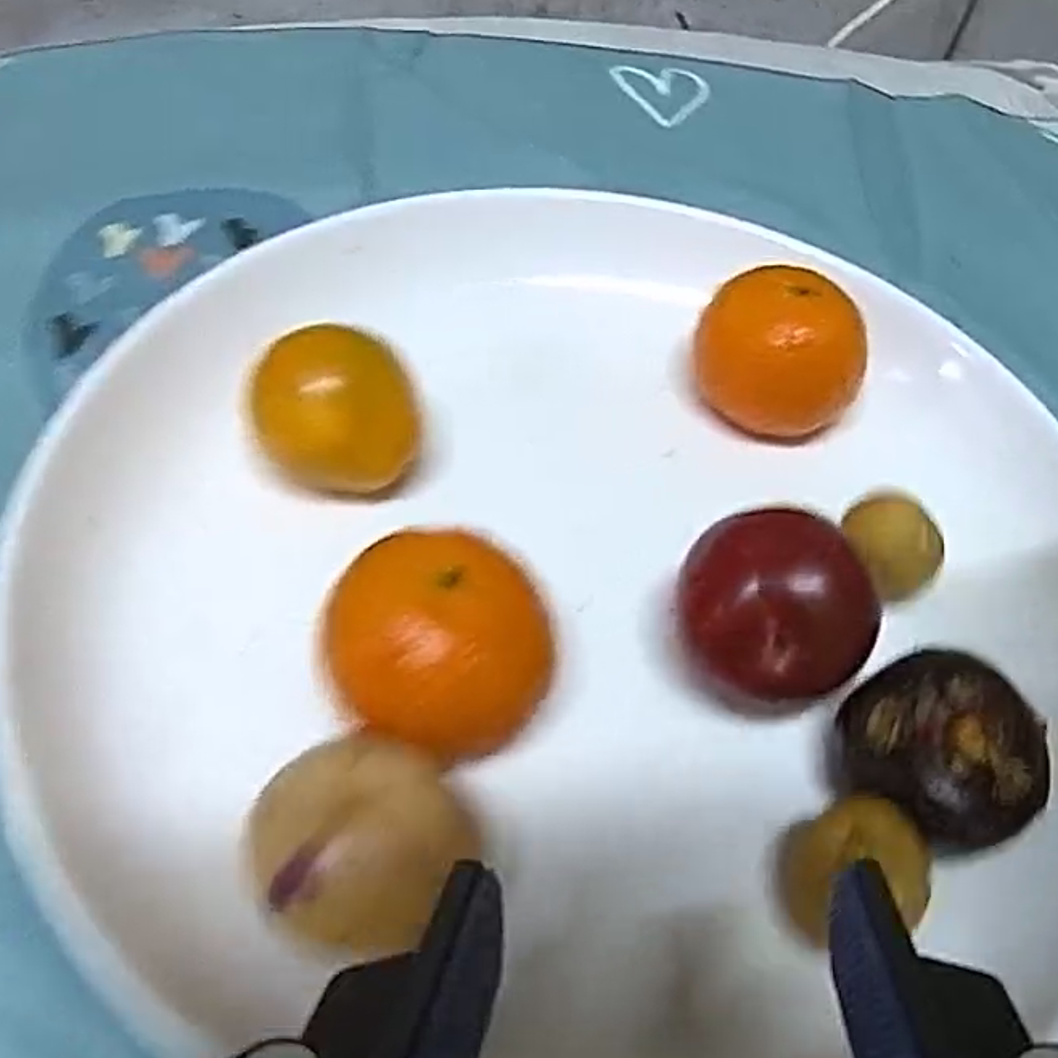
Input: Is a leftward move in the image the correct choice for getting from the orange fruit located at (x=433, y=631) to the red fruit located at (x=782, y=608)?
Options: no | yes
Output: no
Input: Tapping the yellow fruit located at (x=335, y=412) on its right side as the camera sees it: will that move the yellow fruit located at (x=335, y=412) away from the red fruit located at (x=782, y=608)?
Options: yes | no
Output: yes
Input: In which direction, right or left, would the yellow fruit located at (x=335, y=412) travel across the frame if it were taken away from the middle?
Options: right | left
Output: left
